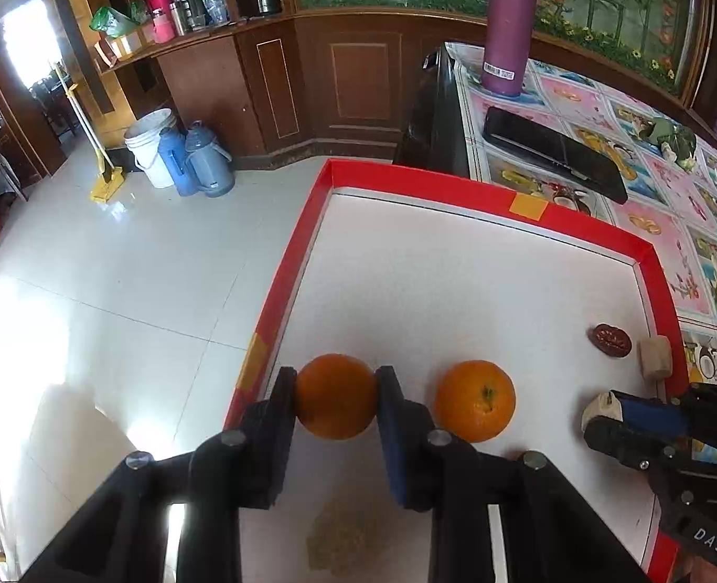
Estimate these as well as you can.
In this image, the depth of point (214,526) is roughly 5 cm.
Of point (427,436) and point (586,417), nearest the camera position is point (427,436).
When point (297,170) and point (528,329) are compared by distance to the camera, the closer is point (528,329).
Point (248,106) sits 115 cm from the camera.
